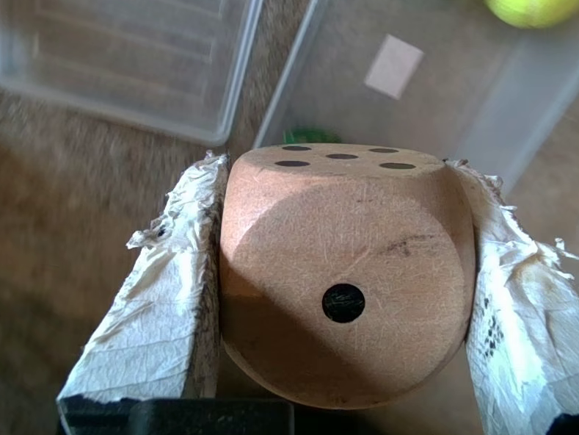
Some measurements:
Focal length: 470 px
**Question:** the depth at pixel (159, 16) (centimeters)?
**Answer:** It's roughly 36.0 centimeters from the lens.

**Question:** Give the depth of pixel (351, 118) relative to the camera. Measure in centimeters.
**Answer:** Depth: 39.7 centimeters.

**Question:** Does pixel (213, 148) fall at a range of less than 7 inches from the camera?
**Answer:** no

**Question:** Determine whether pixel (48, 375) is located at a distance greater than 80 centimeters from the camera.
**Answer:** no

